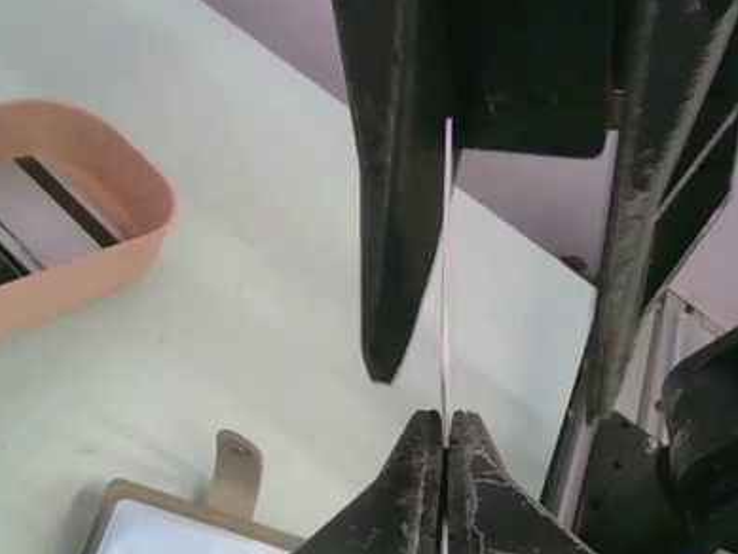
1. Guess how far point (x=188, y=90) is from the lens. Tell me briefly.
Point (x=188, y=90) appears at a camera distance of 0.579 m.
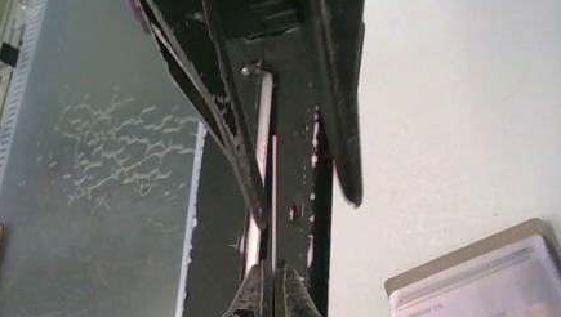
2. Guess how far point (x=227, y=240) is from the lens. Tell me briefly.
Point (x=227, y=240) appears at a camera distance of 0.451 m.
